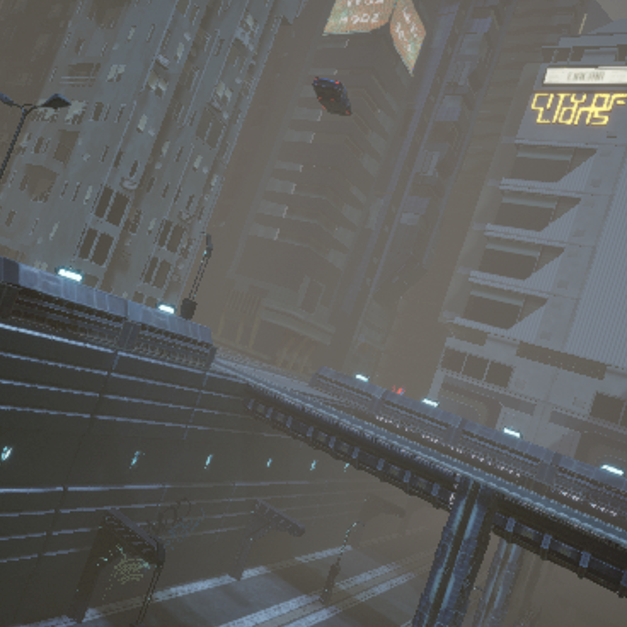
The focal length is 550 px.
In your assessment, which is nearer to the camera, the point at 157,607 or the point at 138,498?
the point at 138,498

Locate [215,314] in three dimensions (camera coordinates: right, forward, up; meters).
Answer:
(-11.74, 63.28, -0.06)

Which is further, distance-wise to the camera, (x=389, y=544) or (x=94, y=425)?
(x=389, y=544)

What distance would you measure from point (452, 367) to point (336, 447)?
41944mm

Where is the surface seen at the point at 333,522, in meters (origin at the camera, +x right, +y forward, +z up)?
(1.38, 45.14, -16.95)

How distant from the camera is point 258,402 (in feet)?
98.7

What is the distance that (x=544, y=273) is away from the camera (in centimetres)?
6403

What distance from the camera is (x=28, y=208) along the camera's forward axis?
4120cm

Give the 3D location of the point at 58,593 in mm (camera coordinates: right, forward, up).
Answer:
(-11235, 23192, -12288)

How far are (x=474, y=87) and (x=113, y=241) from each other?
53454 mm

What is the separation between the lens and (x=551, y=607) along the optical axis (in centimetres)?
5573

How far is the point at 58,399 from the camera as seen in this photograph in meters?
20.4

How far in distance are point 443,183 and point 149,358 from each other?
5483 cm

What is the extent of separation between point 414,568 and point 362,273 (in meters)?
31.7

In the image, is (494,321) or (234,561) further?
(494,321)

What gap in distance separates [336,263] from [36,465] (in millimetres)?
48040

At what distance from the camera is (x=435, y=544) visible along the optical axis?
61212mm

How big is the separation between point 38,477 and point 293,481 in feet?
67.6

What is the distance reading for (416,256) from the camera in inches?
2695

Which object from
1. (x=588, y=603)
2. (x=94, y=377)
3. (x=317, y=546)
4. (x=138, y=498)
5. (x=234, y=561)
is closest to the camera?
(x=94, y=377)

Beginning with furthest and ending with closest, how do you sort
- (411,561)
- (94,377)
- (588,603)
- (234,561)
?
(588,603)
(411,561)
(234,561)
(94,377)

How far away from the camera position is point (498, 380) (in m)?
63.7

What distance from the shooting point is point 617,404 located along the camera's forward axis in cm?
5807
